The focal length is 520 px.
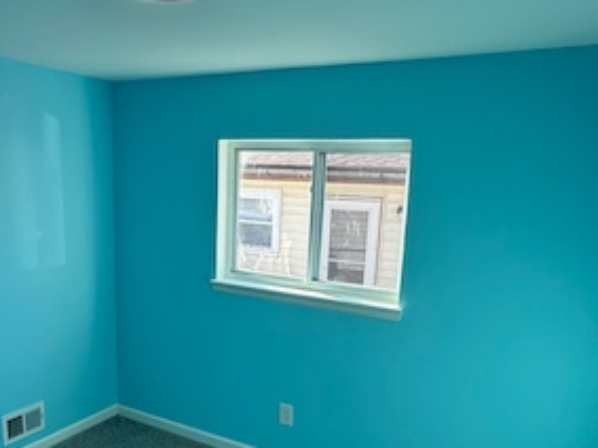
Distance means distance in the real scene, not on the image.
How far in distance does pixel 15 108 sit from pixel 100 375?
1.66 m

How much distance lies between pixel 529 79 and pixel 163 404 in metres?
2.64

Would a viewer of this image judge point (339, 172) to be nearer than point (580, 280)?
No

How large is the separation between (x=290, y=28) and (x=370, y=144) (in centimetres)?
81

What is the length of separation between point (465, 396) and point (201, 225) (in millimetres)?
1655

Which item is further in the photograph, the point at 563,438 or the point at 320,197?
the point at 320,197

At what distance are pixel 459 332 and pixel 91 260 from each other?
2.15m

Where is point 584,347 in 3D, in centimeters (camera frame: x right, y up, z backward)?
(115, -52, -213)

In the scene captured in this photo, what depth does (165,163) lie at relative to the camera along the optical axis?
3.05 meters

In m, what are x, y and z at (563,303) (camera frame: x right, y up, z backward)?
(1.07, -0.35, -2.16)

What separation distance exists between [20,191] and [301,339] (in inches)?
65.1

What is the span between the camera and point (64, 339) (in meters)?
2.94

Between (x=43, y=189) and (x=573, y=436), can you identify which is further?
(x=43, y=189)

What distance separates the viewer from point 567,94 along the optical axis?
2.15 metres

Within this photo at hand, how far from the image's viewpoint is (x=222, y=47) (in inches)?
89.3

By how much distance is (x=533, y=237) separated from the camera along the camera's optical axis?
2.21 meters

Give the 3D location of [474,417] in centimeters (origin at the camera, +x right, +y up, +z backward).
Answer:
(79, -90, -232)

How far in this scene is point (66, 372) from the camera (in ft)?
9.71

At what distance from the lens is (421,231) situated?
7.94 ft

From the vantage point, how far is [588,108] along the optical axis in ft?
6.96

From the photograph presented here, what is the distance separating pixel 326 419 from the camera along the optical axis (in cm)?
266
